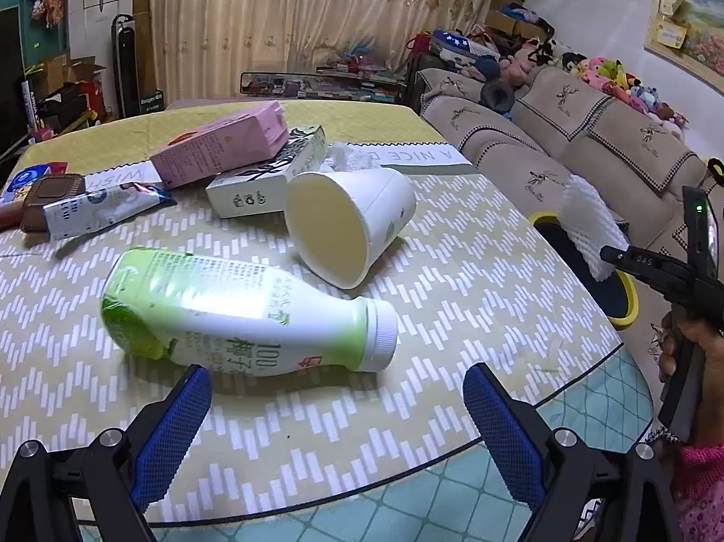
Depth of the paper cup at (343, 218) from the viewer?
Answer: 19.5 cm.
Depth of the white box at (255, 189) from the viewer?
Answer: 23.4 cm.
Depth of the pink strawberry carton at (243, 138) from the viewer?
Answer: 23.1 cm.
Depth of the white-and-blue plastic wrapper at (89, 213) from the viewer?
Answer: 21.1 cm.
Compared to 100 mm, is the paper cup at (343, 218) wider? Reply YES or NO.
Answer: NO.
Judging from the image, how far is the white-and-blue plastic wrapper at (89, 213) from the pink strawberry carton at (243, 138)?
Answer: 14.4 cm.
